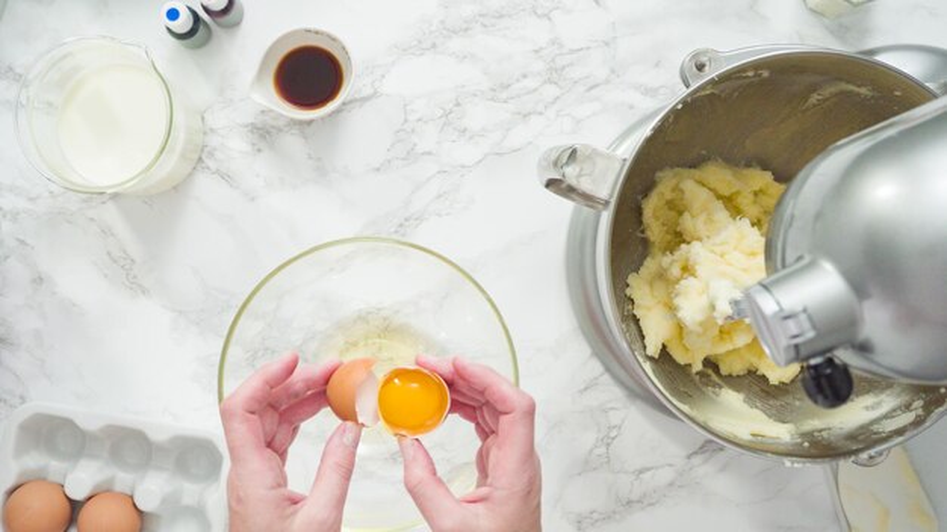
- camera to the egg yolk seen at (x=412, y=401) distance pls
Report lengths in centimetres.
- about 66 cm
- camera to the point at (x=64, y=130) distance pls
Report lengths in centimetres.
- about 74 cm
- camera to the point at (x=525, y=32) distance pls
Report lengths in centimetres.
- about 76 cm
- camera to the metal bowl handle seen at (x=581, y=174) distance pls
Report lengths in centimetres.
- about 59 cm
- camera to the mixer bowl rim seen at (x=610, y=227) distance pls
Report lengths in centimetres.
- about 59 cm
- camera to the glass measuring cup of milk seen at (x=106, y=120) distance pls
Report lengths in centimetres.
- about 74 cm
